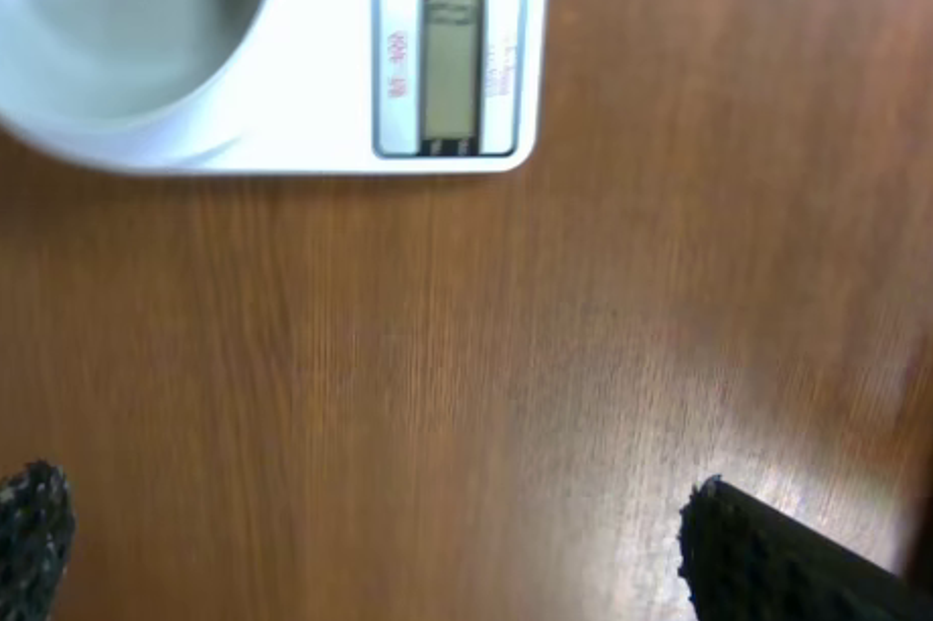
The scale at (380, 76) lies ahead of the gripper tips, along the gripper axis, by 180 millimetres.
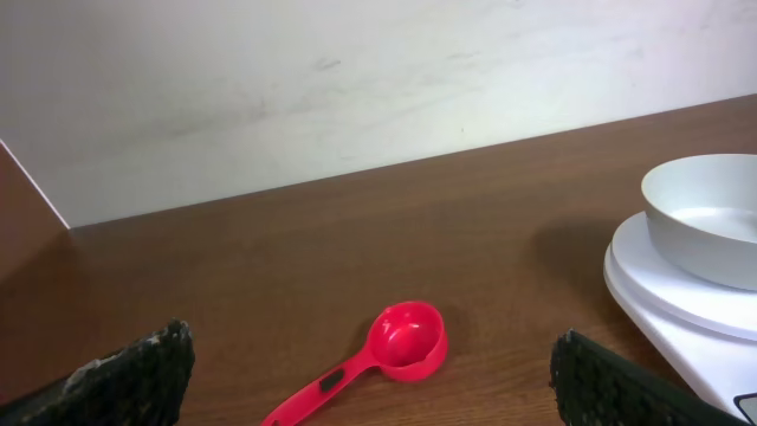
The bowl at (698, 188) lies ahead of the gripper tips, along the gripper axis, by 208 millimetres.
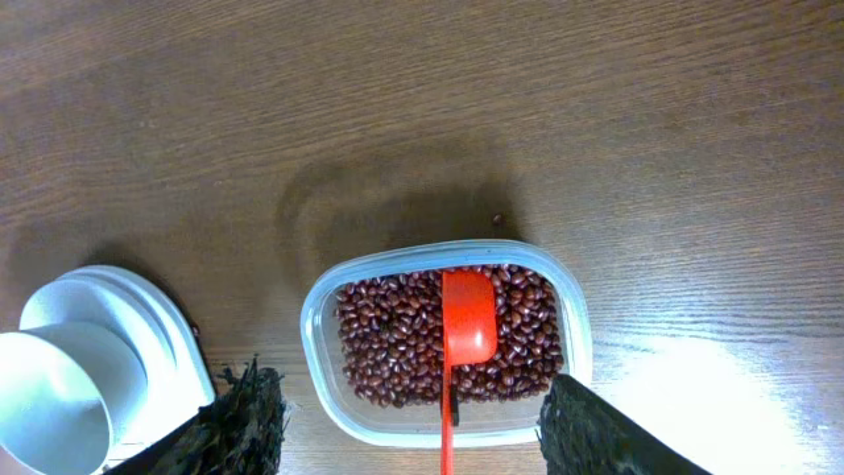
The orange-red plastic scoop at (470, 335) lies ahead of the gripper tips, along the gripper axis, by 121 millimetres.
